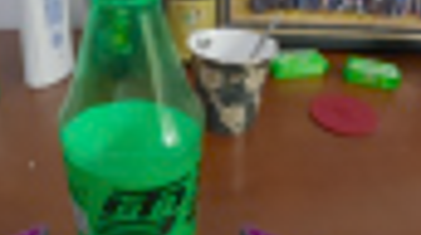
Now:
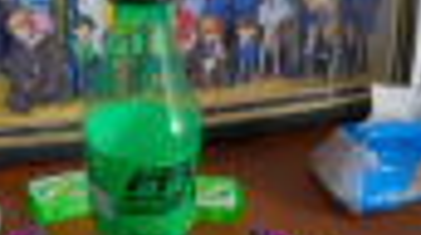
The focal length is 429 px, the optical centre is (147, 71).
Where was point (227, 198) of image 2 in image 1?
[390, 74]
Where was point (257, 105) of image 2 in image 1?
[405, 31]
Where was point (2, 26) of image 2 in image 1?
out of view
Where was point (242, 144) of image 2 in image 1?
[394, 56]
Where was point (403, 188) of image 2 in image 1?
out of view
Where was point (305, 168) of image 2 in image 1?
out of view
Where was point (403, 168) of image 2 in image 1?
out of view
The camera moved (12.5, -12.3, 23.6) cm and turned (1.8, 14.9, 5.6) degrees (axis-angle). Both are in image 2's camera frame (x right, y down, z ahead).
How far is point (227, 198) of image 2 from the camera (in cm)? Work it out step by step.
In image 1: (390, 74)
Lens distortion: too large to triangulate
Estimated depth: about 37.6 cm
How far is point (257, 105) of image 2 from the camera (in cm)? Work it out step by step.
In image 1: (405, 31)
Lens distortion: too large to triangulate
Estimated depth: about 49.8 cm
